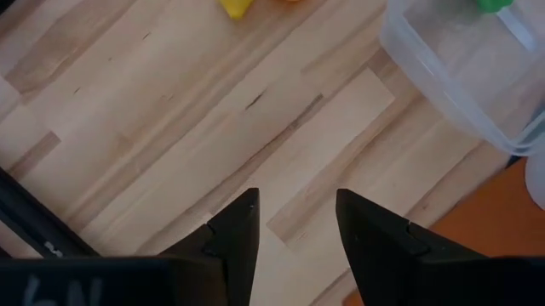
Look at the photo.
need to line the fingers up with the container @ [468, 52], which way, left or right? right
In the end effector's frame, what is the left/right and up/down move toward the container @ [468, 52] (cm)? right 18.0cm, up 5.9cm
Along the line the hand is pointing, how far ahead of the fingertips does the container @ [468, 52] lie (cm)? around 19.0cm
